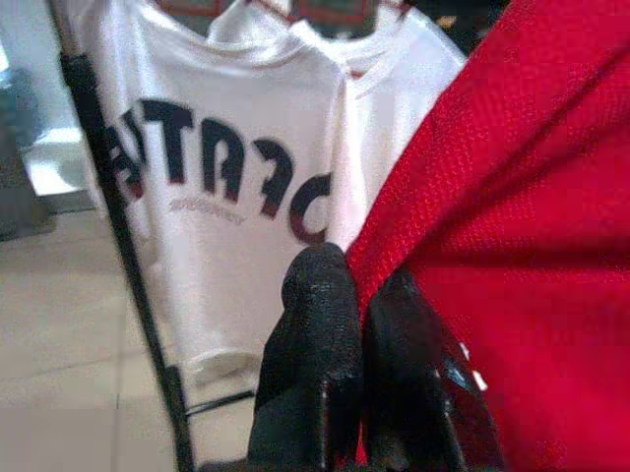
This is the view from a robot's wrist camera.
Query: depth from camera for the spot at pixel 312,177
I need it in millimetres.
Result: The spot at pixel 312,177 is at a depth of 420 mm.
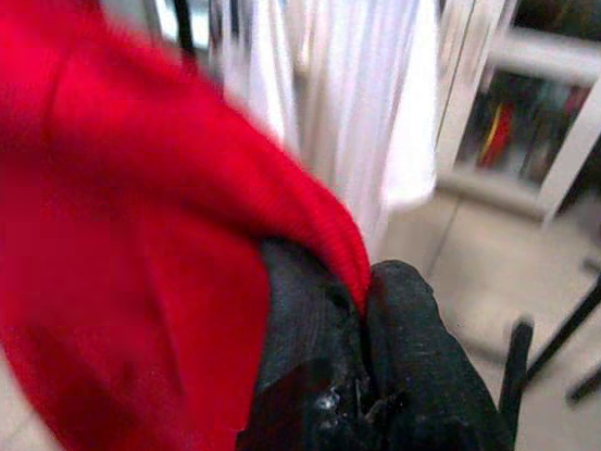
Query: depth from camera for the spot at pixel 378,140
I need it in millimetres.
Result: The spot at pixel 378,140 is at a depth of 475 mm.
